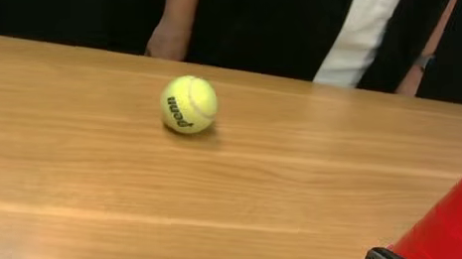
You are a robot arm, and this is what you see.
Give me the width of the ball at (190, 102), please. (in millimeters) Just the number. 61
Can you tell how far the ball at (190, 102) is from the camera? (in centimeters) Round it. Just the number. 41
